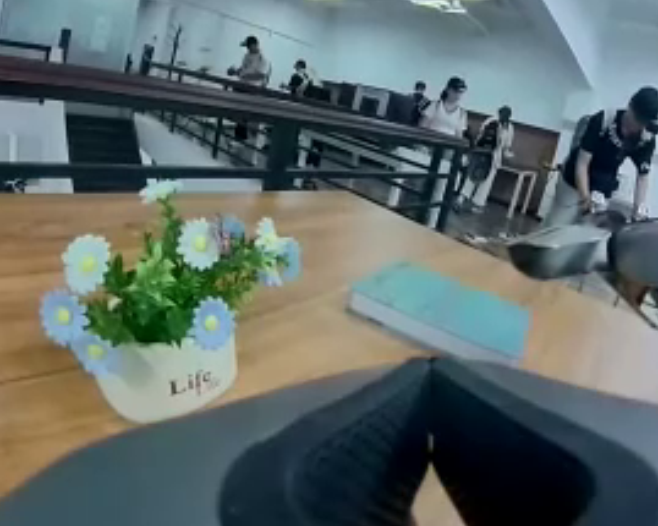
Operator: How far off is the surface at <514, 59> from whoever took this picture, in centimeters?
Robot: approximately 403.1 cm
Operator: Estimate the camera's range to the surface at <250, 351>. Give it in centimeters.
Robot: approximately 42.7 cm
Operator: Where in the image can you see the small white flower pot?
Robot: <167, 382>
